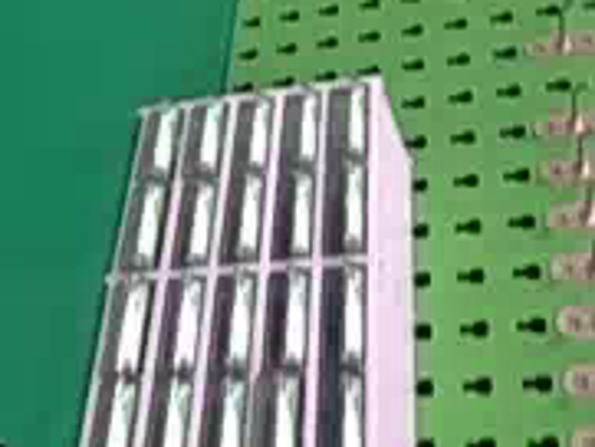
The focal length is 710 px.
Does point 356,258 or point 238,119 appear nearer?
point 356,258

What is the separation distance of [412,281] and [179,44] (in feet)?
1.114

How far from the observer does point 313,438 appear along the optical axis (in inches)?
18.65

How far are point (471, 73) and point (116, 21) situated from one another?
359 millimetres

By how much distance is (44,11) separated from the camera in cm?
53.6

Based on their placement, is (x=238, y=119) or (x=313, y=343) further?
(x=238, y=119)

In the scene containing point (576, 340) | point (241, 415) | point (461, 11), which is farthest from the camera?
point (461, 11)

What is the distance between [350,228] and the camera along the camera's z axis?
0.525 m

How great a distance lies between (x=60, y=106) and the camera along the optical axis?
549 millimetres

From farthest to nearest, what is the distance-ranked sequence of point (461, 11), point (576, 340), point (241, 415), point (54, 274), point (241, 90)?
point (241, 90)
point (461, 11)
point (576, 340)
point (54, 274)
point (241, 415)

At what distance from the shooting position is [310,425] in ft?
1.563

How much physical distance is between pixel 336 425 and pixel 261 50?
1.646ft

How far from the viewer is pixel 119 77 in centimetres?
62.7

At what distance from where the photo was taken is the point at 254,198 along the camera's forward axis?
0.562 metres

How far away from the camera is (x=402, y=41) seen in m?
0.782

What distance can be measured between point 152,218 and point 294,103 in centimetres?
15.0

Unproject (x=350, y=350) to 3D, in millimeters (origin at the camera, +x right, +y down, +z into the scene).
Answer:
(36, 85, 484)

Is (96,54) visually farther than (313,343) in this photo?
Yes

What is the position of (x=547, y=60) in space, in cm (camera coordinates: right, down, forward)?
(25.9, -16.9, 71.0)

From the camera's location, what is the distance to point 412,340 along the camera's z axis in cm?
62.3

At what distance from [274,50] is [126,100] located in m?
0.252

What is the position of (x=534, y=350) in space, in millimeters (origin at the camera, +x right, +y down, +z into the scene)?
(202, 108, 597)

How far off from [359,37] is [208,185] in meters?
0.319
